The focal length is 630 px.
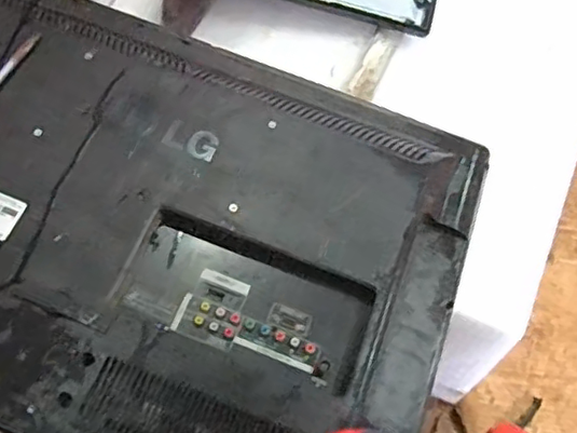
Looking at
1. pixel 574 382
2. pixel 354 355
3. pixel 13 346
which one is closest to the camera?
pixel 13 346

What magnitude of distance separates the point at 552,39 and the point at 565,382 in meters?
0.47

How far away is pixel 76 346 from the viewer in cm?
49.9

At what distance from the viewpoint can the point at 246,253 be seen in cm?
57.1

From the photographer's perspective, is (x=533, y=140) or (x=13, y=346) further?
(x=533, y=140)

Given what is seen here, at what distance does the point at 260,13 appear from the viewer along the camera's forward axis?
2.666ft

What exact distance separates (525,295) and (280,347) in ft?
0.89

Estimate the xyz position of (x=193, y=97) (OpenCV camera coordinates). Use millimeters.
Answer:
(-94, -116, 618)

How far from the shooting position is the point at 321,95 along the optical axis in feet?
2.18

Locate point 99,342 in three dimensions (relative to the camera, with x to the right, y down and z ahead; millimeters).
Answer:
(-154, 102, 504)

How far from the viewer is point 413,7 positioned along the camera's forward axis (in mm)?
795

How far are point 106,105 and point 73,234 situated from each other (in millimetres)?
137

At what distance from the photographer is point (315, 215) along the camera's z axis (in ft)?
1.91

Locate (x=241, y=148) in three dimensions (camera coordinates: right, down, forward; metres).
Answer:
(-0.047, -0.065, 0.605)

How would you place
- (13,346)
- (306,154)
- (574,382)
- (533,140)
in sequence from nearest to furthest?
(13,346), (306,154), (533,140), (574,382)

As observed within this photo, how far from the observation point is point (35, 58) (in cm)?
61.3

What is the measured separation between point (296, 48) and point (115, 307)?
0.43m

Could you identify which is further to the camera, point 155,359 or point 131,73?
point 131,73

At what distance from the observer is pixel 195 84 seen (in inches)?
24.66

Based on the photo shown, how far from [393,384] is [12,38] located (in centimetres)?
49.2

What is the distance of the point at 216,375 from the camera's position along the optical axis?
505 mm

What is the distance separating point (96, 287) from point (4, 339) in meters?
0.08

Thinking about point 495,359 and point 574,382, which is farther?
point 574,382
